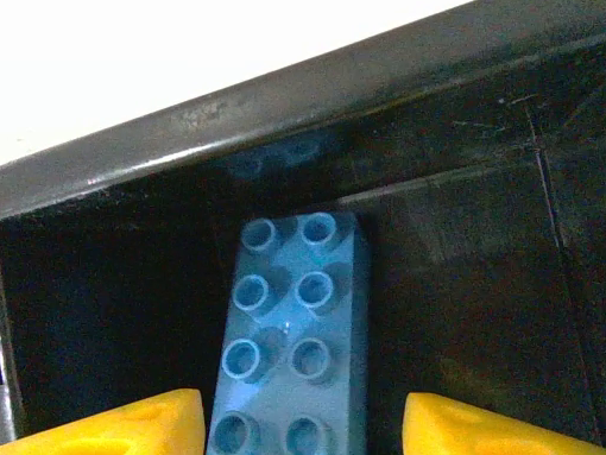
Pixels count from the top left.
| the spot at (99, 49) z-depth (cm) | 17.1 |
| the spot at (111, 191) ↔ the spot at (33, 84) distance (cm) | 13.9 |
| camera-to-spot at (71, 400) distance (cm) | 8.7 |
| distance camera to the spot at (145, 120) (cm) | 6.8 |
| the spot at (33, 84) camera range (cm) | 18.2 |
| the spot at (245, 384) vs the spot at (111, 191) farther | spot at (245, 384) |
